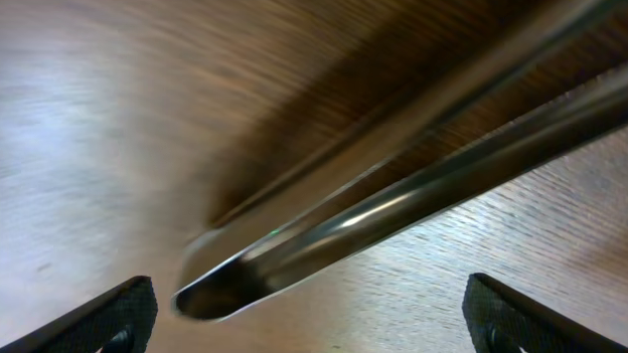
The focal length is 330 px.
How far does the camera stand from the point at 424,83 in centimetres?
7.7

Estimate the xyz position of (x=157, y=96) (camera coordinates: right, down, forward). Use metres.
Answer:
(-0.039, -0.020, 0.081)

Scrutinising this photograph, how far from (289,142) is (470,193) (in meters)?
0.051

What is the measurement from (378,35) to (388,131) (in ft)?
0.073

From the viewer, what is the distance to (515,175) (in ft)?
0.279

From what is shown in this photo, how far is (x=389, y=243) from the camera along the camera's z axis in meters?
0.110

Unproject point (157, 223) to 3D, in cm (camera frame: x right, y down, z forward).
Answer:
(-5.2, 1.6, 10.8)

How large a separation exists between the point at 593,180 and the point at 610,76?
3.3cm

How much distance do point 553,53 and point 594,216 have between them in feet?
0.198

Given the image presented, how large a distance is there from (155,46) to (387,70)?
0.054 m

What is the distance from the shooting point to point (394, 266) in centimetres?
11.7

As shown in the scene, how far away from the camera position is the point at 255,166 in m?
0.093

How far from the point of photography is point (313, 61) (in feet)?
0.246

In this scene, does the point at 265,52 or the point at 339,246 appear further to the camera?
the point at 339,246

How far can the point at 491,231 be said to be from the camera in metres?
0.105

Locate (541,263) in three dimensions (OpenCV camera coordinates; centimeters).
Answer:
(8.0, 3.1, 11.4)

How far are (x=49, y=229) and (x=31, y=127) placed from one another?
42 millimetres

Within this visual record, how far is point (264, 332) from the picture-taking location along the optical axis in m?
0.146

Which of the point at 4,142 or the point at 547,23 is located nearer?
the point at 547,23

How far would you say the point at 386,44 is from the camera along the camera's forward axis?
2.85 inches

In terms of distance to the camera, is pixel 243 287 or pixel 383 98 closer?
pixel 383 98
